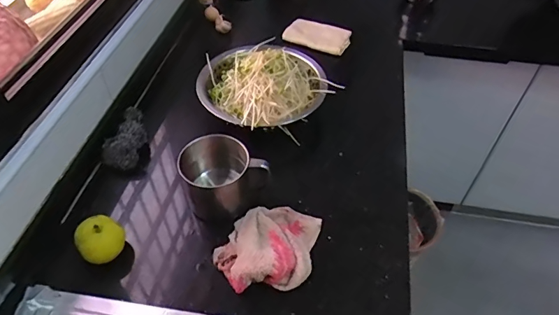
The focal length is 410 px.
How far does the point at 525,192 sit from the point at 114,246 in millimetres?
1637

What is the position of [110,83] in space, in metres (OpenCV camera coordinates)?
(-0.345, -0.150, 0.842)

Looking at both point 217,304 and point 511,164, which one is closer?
point 217,304

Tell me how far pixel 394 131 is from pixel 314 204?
0.252 m

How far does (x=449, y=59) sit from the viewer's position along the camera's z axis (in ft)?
3.939

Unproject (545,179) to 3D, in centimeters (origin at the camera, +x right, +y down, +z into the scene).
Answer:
(102.5, 8.5, 159.2)

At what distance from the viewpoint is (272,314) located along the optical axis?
2.001 feet

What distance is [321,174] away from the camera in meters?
0.788

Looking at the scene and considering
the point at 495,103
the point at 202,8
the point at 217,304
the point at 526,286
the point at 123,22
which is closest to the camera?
the point at 217,304

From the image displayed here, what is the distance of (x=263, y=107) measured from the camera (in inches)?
31.78

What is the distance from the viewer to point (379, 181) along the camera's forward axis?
31.11 inches

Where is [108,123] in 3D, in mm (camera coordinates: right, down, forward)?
(-350, -69, 846)

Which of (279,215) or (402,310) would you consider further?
(279,215)

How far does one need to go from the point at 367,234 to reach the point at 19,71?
2.101ft

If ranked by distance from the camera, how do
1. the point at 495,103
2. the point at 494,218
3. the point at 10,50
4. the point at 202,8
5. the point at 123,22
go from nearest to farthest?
the point at 10,50, the point at 123,22, the point at 202,8, the point at 495,103, the point at 494,218

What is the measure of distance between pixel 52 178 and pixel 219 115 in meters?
0.311

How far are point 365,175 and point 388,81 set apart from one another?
13.53 inches

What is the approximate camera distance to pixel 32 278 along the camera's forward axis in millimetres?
649

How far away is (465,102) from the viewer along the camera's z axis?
1410mm

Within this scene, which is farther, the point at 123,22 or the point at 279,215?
the point at 123,22

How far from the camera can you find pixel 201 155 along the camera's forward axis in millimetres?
708

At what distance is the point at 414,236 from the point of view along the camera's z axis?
1318mm

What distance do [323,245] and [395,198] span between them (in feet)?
0.587
